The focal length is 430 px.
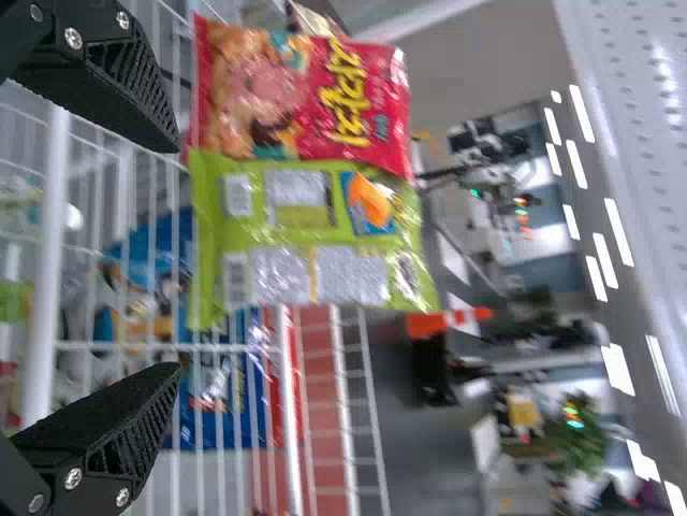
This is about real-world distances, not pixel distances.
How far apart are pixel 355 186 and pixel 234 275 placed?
14.6cm

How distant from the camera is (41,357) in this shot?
0.240 meters

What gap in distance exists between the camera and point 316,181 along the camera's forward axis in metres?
0.404

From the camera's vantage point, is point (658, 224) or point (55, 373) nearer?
point (658, 224)

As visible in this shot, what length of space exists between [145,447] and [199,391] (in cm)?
32.4

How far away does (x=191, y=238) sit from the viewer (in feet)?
1.501

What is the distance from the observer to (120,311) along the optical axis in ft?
1.447

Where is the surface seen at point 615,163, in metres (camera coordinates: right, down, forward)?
(0.226, -0.078, 0.354)

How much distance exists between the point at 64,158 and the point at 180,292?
19.8 centimetres

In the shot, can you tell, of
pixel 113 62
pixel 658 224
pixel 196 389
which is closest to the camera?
pixel 113 62

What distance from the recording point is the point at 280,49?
0.432m

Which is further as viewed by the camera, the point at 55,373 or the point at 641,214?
the point at 55,373

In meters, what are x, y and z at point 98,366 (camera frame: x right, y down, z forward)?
(-0.254, 0.113, 0.426)

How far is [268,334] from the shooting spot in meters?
0.462

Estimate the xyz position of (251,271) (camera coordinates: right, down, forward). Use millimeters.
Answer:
(-83, 14, 364)

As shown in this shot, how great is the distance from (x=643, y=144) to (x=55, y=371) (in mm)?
594

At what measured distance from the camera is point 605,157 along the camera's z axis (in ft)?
1.177

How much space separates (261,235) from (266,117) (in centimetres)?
12.5

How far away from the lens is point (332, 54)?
44.7 centimetres

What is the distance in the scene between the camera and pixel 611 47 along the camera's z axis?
14.68 inches

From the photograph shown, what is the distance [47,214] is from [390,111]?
32.8 centimetres

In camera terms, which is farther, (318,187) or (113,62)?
(318,187)

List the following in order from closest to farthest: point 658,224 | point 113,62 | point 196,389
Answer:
point 113,62, point 658,224, point 196,389
